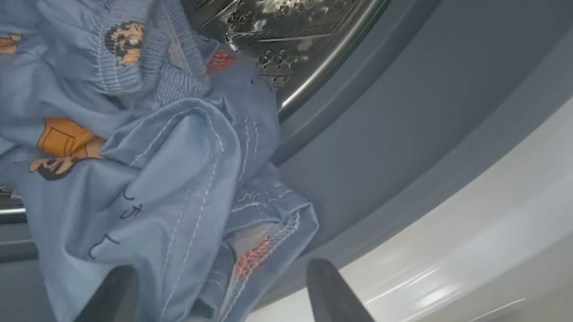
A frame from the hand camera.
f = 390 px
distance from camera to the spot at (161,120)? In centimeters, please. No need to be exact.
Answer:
Approximately 16 centimeters.
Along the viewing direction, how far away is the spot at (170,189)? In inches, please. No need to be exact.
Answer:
Approximately 5 inches.
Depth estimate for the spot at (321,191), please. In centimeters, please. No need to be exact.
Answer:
Approximately 16 centimeters.
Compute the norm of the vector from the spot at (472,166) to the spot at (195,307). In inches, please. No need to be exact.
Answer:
Approximately 4 inches.
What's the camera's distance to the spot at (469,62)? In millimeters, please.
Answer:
Approximately 140 millimeters.
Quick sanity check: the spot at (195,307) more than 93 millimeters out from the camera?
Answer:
Yes.
